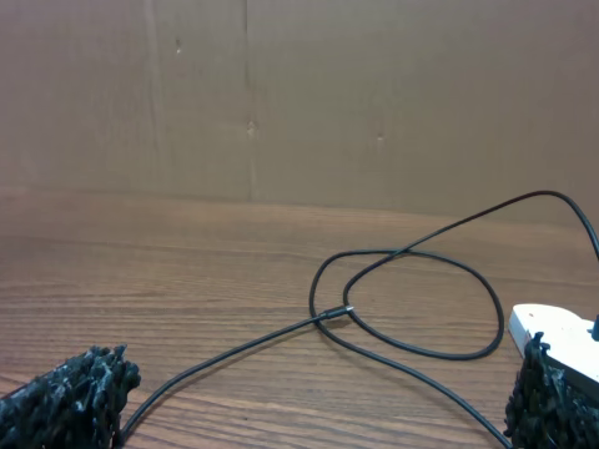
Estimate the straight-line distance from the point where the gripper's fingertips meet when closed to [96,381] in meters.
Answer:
0.048

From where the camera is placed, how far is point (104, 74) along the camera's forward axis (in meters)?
0.611

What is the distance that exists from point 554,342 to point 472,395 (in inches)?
2.92

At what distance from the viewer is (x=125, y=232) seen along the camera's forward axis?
557mm

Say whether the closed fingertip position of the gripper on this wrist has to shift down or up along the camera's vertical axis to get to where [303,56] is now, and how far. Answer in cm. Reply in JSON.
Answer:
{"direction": "up", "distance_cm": 26.6}

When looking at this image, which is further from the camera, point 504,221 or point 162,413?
point 504,221

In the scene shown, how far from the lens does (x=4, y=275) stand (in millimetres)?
463

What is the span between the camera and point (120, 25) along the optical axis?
579 mm

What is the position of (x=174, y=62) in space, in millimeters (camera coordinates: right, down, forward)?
(-179, -232, 589)

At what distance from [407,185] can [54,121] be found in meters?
0.560

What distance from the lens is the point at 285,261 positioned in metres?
0.489

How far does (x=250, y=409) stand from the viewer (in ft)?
0.986

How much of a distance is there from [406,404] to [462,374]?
0.061 meters

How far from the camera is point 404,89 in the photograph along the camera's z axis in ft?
1.811

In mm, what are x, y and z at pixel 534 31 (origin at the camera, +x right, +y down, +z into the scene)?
(302, -248, 497)

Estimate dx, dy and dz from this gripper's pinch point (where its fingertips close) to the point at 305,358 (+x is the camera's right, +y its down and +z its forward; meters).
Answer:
(0.000, 0.080, 0.251)

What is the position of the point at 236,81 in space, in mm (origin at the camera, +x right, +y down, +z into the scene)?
(-89, -205, 585)

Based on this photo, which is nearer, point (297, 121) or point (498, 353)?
point (498, 353)

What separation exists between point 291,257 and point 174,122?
29.5 cm

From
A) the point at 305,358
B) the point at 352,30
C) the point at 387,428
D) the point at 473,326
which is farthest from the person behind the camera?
the point at 352,30

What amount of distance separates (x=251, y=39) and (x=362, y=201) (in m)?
0.282

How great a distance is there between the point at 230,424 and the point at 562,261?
1.451 ft

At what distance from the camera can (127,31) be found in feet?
1.907

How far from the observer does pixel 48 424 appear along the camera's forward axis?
0.236 feet

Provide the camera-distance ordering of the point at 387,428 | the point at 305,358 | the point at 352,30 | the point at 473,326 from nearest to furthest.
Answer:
the point at 387,428 < the point at 305,358 < the point at 473,326 < the point at 352,30

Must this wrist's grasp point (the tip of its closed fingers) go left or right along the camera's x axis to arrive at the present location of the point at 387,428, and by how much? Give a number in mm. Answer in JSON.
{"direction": "right", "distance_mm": 58}

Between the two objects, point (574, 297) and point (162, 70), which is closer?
point (574, 297)
